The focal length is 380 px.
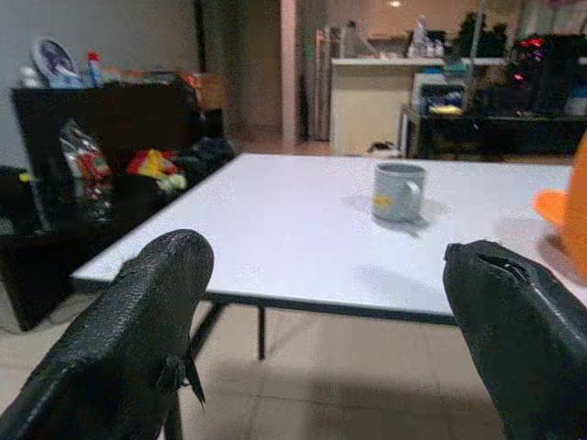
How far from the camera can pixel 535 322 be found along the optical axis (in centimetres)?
6.7

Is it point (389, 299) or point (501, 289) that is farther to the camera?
point (389, 299)

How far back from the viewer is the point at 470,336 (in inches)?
3.52

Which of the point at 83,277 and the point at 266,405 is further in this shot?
the point at 266,405

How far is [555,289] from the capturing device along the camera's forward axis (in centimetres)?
6.8

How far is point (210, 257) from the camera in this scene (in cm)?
10.4

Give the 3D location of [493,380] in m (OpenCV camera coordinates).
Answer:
(0.042, 0.034, 0.080)

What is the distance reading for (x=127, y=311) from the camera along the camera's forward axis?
6.4 cm

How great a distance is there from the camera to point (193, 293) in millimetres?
90

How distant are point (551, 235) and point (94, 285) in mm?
590

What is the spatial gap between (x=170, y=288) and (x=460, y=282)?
0.068 metres

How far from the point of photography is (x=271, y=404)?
0.995 meters

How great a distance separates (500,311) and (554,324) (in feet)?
0.044

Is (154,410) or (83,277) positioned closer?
(154,410)

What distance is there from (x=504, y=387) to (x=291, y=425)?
98.0cm

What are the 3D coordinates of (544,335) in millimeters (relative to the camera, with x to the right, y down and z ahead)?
(42, 19, 64)

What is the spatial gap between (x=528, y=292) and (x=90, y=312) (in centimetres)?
7.9

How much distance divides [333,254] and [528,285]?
404mm

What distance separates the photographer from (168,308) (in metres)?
0.075

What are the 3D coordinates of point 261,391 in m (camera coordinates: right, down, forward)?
(-0.100, 0.467, 1.037)

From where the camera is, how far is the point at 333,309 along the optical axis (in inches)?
14.64

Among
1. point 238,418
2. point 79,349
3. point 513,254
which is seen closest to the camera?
point 79,349

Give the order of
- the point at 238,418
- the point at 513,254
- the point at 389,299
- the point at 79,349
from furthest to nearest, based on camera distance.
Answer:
the point at 238,418, the point at 389,299, the point at 513,254, the point at 79,349
